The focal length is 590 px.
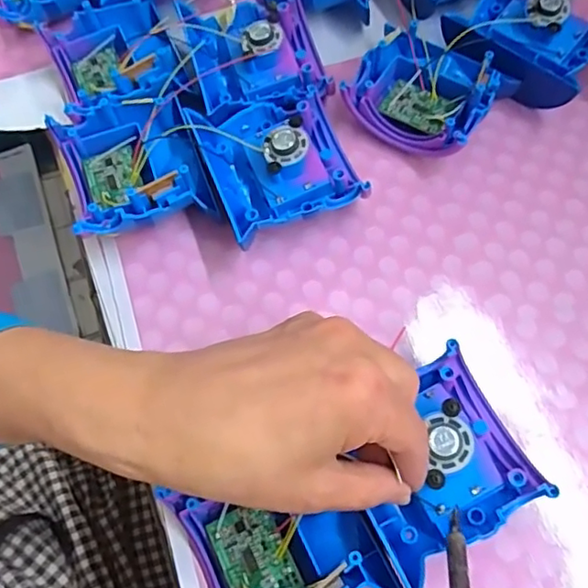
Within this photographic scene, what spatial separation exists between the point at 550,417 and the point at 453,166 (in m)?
0.16

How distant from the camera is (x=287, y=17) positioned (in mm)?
379

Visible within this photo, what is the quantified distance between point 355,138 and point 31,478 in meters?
0.34

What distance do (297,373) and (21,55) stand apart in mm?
339

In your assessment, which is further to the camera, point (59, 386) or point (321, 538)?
point (321, 538)

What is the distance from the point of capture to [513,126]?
38.3 centimetres

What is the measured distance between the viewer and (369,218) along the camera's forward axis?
0.35 m

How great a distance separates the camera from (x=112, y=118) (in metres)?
0.35

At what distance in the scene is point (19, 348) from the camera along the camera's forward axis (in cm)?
23.5

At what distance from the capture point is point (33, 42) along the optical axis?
412mm

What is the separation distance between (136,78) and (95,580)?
33.6 centimetres

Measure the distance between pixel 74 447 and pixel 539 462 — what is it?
21.8cm

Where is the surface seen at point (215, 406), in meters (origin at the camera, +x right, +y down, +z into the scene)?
(-0.027, 0.039, 0.203)

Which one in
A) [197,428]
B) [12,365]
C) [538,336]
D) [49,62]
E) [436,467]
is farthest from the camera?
[49,62]

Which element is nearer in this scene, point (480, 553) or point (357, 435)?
point (357, 435)

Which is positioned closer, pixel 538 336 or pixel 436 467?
pixel 436 467

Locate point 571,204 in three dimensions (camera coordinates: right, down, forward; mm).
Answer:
(168, -54, 354)

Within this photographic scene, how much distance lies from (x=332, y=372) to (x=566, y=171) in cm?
24.5

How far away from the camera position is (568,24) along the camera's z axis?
369mm

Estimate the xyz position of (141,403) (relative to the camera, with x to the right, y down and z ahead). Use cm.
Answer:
(-5.4, 3.9, 20.8)

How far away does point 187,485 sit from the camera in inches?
8.03

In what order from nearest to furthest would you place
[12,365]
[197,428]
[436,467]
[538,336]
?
[197,428] → [12,365] → [436,467] → [538,336]

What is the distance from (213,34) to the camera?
1.209ft
